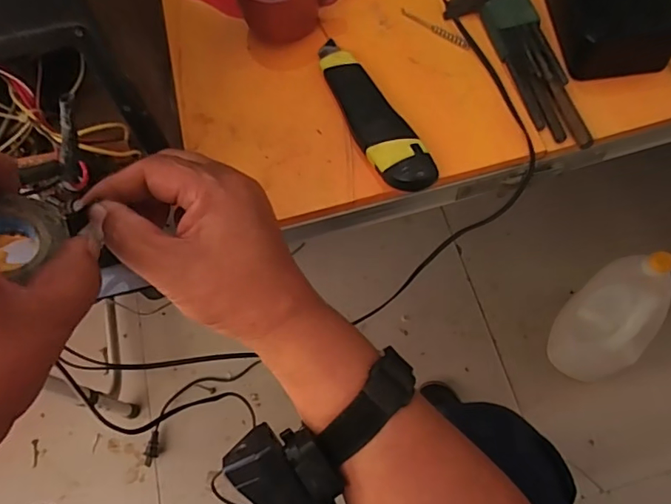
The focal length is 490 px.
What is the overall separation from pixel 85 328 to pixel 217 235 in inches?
26.91

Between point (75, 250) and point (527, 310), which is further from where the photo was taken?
point (527, 310)

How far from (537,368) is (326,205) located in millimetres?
625

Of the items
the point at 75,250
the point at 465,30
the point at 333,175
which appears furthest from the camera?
the point at 465,30

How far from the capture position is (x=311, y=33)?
437 millimetres

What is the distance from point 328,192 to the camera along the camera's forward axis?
0.371 m

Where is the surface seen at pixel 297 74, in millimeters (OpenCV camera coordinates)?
(-31, -146, 423)

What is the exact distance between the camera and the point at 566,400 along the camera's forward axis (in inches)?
30.83

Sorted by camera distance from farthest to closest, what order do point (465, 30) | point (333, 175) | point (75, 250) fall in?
point (465, 30) > point (333, 175) > point (75, 250)

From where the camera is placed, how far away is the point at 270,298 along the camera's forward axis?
25.7 cm

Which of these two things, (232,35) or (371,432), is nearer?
(371,432)

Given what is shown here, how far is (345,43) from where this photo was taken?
43.1 centimetres

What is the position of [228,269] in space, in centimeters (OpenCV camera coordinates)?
(-5.3, 0.9, 25.1)

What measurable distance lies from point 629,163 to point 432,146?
0.651 meters

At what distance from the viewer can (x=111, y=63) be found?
0.289 meters

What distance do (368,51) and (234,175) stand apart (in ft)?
0.708

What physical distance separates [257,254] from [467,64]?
0.872ft

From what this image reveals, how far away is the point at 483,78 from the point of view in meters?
0.405

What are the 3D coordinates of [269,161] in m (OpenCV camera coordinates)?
(-0.049, -0.068, 0.385)

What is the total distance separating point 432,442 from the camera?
0.821 feet

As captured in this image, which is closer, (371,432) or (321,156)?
(371,432)

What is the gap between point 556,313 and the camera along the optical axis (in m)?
0.828

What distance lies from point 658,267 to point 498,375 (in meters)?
0.295
